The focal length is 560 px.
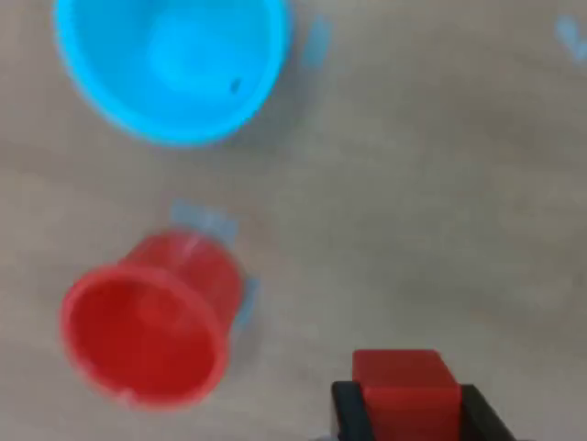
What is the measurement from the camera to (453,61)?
29.2cm

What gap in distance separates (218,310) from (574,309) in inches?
8.26

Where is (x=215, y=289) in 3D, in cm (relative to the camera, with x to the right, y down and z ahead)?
(-4.4, 3.8, 31.5)

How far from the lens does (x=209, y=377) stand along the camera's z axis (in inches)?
12.36

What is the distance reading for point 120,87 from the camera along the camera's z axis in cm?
26.7

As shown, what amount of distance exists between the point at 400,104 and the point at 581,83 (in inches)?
3.52

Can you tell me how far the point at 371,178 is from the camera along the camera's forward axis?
32.5cm

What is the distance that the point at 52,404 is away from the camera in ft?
1.451

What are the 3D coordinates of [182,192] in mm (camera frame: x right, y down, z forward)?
(-69, -19, 348)

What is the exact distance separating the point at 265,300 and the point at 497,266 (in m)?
0.146

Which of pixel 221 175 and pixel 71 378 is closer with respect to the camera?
pixel 221 175

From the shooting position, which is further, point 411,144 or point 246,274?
point 246,274

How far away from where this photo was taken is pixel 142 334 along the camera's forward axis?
1.215ft

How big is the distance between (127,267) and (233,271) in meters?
0.078

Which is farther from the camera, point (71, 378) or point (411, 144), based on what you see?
point (71, 378)

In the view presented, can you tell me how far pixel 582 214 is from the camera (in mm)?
313

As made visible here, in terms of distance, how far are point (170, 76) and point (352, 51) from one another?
0.101 metres

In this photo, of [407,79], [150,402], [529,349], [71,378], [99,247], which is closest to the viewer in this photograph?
[407,79]

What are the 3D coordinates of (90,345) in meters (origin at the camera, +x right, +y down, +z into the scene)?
(-0.117, 0.071, 0.327)

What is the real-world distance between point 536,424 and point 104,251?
0.308 metres

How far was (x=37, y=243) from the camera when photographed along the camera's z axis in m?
0.382

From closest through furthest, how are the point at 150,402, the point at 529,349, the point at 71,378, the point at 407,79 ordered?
the point at 407,79 → the point at 150,402 → the point at 529,349 → the point at 71,378

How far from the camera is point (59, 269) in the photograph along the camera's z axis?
38.8 cm
